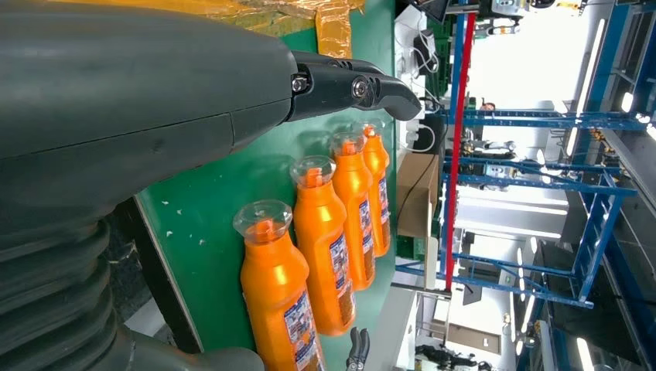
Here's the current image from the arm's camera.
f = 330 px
Let me know the depth of the spot at pixel x=280, y=248. No need to be exact. Write numbers in words.
Answer: Three hundred fifty-nine millimetres
Please verify whether the lens is less than 100 millimetres from the spot at pixel x=198, y=348.
Answer: No
Distance, the spot at pixel x=198, y=348 to the spot at pixel x=280, y=248? No need to be exact. Write numbers in words.
Answer: One hundred twenty-four millimetres
